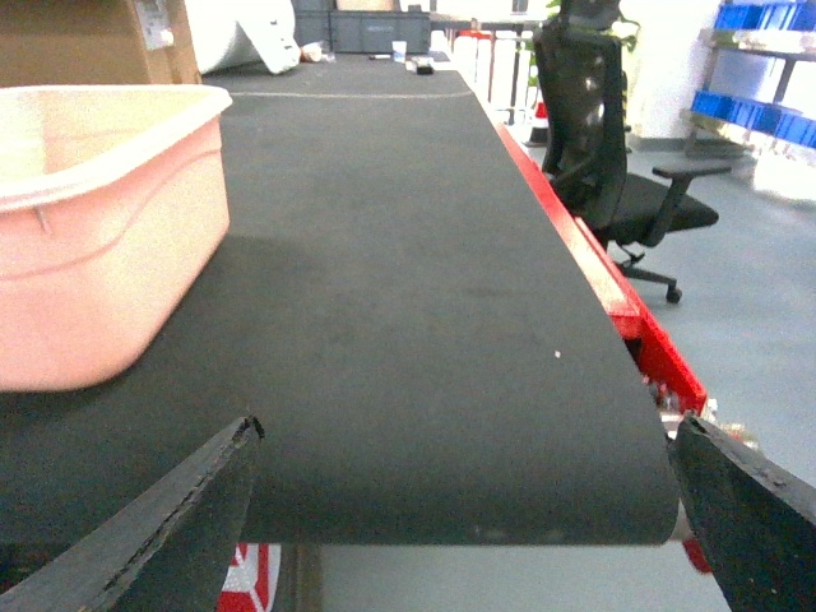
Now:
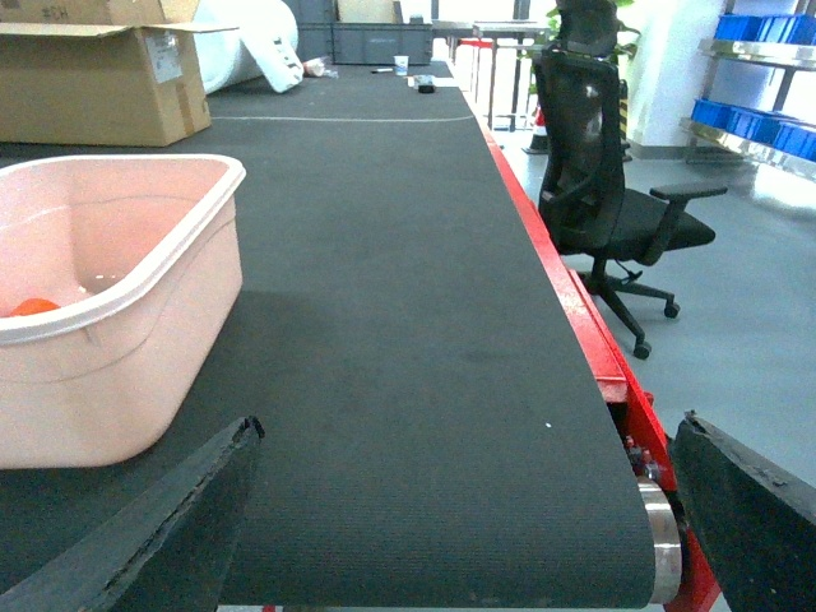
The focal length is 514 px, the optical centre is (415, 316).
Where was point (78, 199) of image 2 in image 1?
[53, 132]
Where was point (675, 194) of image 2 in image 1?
[678, 172]
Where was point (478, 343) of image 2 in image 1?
[481, 282]
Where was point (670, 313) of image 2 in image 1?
[672, 298]
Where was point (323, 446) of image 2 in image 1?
[312, 375]
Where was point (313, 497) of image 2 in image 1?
[300, 424]
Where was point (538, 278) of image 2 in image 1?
[543, 226]
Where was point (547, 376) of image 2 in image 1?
[555, 311]
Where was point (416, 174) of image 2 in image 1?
[414, 139]
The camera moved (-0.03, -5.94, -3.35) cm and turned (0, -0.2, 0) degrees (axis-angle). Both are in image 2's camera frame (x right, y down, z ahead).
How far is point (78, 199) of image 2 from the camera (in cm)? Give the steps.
In image 1: (53, 132)
Lens distortion: small
Without the rotation = (53, 132) rotated by (0, 0.2, 0) degrees = (56, 132)
Parallax in y = 132 - 199 = -67 px
Pixels from centre = 132 - 316 = -184 px
Depth = (focal length · move down - pixels from centre · move ahead) / parallax = (514 · (-5.94) - (-184) · (-3.35)) / (-67) = (-3053.16 - 616.4) / (-67) = -3669.56 / (-67) = 54.8 cm
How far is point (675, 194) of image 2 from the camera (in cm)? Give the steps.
In image 1: (678, 172)
Lens distortion: small
Without the rotation = (678, 172) rotated by (0, 0.2, 0) degrees = (680, 172)
Parallax in y = 172 - 194 = -22 px
Pixels from centre = 172 - 316 = -144 px
Depth = (focal length · move down - pixels from centre · move ahead) / parallax = (514 · (-5.94) - (-144) · (-3.35)) / (-22) = (-3053.16 - 482.4) / (-22) = -3535.56 / (-22) = 160.7 cm
